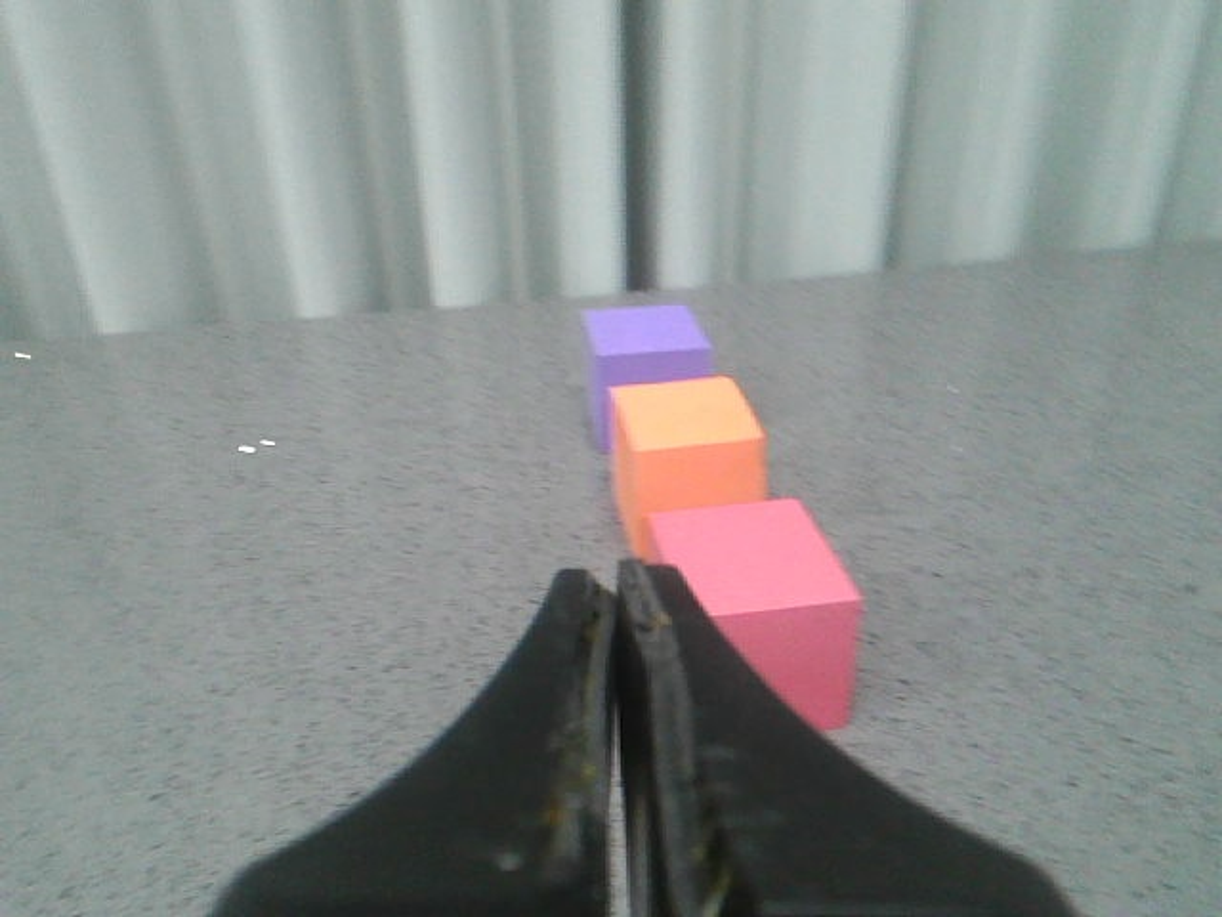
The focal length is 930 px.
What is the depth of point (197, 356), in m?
0.614
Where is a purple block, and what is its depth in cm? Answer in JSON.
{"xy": [638, 342], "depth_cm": 48.9}
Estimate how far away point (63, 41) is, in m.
0.563
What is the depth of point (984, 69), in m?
0.701
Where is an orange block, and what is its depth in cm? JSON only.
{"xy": [690, 449], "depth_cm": 39.6}
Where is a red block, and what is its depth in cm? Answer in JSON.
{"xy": [760, 568], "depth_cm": 32.5}
